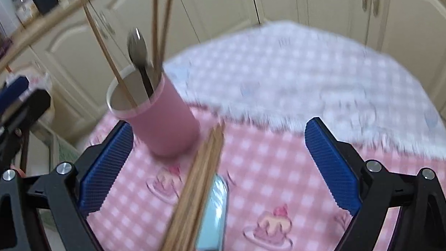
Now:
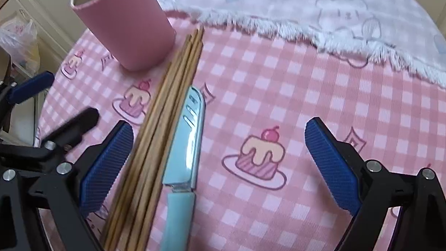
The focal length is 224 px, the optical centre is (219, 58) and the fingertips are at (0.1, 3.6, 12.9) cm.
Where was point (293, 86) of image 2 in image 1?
[299, 173]
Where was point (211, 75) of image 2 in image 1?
[232, 164]
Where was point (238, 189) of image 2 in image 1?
out of view
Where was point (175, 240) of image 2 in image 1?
out of view
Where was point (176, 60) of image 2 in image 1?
[202, 152]
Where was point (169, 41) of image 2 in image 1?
[194, 132]
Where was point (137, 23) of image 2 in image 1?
[170, 126]
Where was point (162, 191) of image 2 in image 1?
out of view
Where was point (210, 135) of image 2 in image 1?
[233, 213]
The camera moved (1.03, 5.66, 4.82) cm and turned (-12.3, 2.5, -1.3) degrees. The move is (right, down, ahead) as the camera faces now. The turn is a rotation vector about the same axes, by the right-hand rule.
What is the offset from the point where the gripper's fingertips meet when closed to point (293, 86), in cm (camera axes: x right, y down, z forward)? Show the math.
Same point in image 1: (299, 173)
Lens distortion: too large to triangulate
Estimated depth: about 19.5 cm
Right of the camera: about 6.7 cm
Down from the camera: about 2.5 cm
From the fingertips = (right, down, depth) - fingertips = (6.7, 2.5, 19.5) - (0.1, 3.6, 12.9) = (6.6, -1.1, 6.6) cm
Would closing now pinch that exact spot? no
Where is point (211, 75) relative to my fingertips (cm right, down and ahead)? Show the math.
Same point in image 1: (232, 164)
Lens distortion: too large to triangulate
Estimated depth: about 22.5 cm
Right of the camera = (x - centre x) * depth / focal length = (211 - 219) * 22.5 / 224 = -0.8 cm
Down from the camera = (y - centre y) * depth / focal length = (75 - 58) * 22.5 / 224 = 1.7 cm
From the fingertips = (right, down, depth) - fingertips = (-0.8, 1.7, 22.5) - (0.1, 3.6, 12.9) = (-0.9, -1.9, 9.6) cm
Would closing now pinch that exact spot? no
